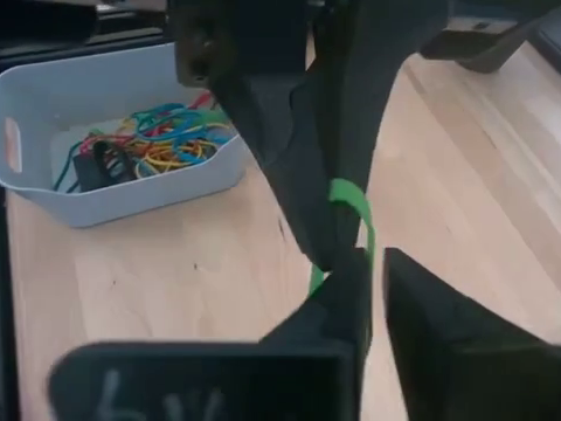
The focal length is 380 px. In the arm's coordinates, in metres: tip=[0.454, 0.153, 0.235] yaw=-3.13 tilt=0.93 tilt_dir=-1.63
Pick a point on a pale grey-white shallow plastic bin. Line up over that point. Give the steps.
Pale grey-white shallow plastic bin: pixel (59, 95)
Spot straight below the gripper: (316, 392)
Gap right in the picture: about -0.259 m
Gap up in the picture: about 0.247 m
Picture right, in the arm's axes = (cos(yaw), sin(yaw)) = (cos(-3.13), sin(-3.13)) = (-1.000, -0.012)
Picture up, in the arm's axes = (-sin(yaw), cos(yaw)) = (0.012, -1.000)
Move = gap right * picture right + gap up * picture up = -0.259 * (-1.000, -0.012) + 0.247 * (0.012, -1.000) = (0.262, -0.244) m
Target = tip + move = (0.454, 0.153) + (0.262, -0.244) = (0.716, -0.091) m
Length of the move = sqrt(0.262^2 + (-0.244)^2) = 0.358 m
Lined up before moving (within 0.02 m)? 0.358 >= 0.02, so no
